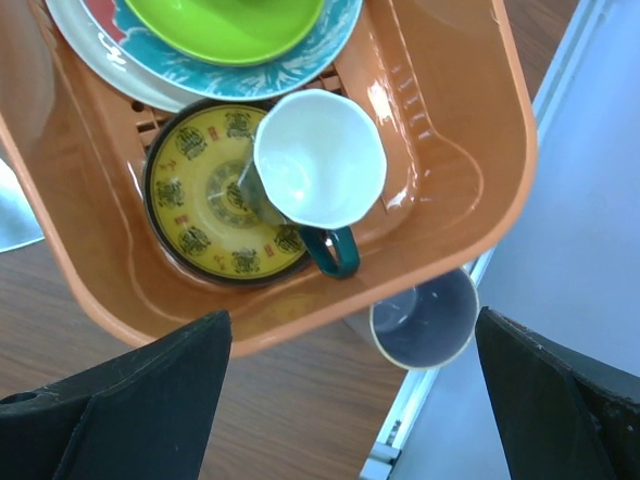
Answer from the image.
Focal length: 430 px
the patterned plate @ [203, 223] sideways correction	Left by 5 inches
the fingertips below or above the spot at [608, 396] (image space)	Above
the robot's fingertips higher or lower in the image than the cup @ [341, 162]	Lower
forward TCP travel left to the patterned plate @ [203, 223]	6 inches
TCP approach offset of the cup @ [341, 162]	6 inches
